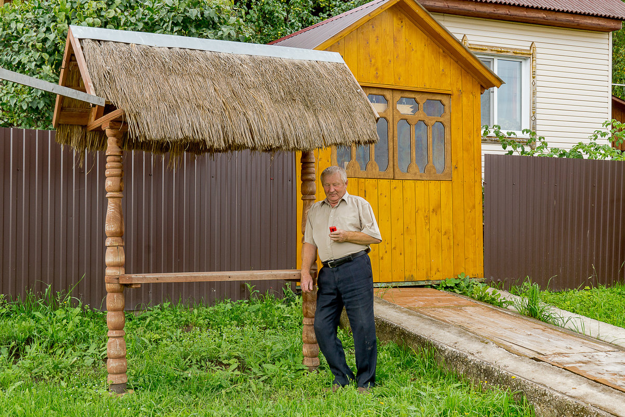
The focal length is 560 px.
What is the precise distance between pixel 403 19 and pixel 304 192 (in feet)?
13.2

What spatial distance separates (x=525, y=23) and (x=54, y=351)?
11395 mm

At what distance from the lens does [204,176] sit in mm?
7238

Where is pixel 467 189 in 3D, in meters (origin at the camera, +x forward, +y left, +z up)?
(8.31, -2.32, 0.28)

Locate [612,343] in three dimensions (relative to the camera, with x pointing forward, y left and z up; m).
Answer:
(5.87, -3.17, -1.42)

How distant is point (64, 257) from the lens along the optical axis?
21.6 feet

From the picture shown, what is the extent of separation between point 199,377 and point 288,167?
3.43m

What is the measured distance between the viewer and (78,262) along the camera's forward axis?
6.64 metres

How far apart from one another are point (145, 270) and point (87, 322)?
3.21ft

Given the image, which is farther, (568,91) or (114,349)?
(568,91)

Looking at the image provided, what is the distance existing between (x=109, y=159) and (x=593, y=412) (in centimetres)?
398

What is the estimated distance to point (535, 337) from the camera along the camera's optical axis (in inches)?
213

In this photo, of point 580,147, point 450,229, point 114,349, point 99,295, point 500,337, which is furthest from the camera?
point 580,147

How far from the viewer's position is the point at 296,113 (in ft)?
15.8

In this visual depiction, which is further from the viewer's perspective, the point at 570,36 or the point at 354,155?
the point at 570,36

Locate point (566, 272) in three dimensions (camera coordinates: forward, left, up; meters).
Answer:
(9.29, -4.25, -1.06)

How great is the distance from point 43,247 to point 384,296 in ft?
13.8

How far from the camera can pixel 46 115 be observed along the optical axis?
28.1 feet

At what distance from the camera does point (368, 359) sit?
4684mm

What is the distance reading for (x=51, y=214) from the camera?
6531mm

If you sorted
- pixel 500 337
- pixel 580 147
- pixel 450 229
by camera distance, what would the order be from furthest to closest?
pixel 580 147 → pixel 450 229 → pixel 500 337

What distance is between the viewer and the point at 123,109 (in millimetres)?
4203
